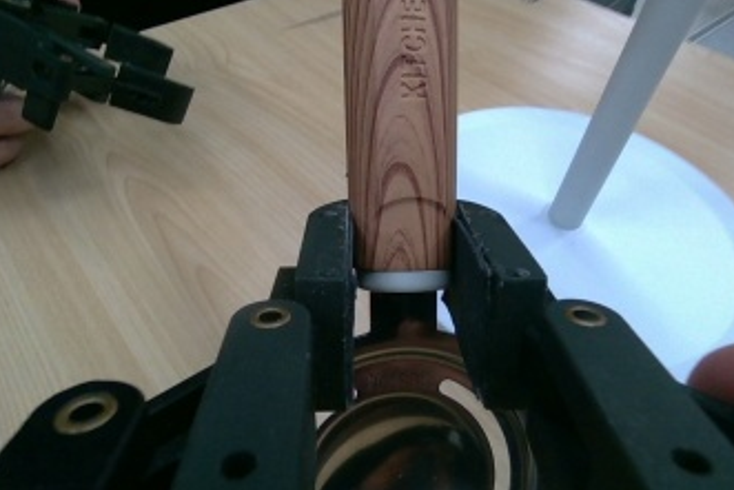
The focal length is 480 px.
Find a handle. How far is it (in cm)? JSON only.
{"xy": [400, 96], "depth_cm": 9.4}
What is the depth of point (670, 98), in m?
0.374
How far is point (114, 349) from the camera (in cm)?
21.5
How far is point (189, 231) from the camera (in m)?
0.263
